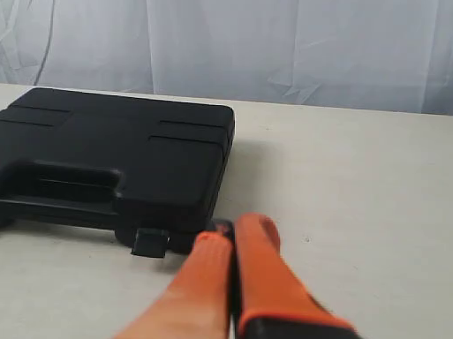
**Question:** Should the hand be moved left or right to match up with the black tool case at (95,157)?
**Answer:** The black tool case at (95,157)? left.

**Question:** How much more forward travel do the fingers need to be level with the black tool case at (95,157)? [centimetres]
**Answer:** About 26.8 cm, forward only.

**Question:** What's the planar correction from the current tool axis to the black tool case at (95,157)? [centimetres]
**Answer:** It's 12.5 cm left and 8.8 cm down.

